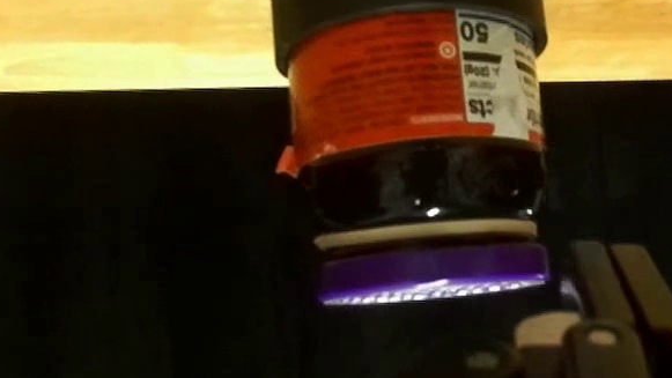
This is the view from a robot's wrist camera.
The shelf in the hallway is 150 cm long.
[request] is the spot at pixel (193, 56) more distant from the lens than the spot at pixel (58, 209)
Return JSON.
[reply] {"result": false}
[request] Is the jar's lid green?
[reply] No, it's purple.
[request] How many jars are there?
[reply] Just one.
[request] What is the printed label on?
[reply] The printed label is on the jar.
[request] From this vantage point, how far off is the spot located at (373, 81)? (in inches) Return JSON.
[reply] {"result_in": 8.3}
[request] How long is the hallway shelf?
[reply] The hallway shelf is 150 cm long.
